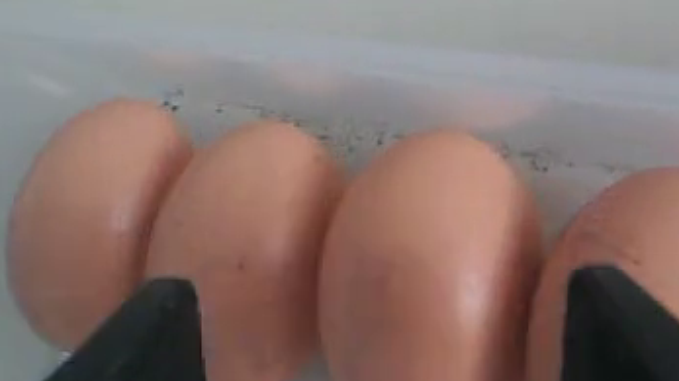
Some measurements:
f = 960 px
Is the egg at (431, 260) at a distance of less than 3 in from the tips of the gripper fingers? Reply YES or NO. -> YES
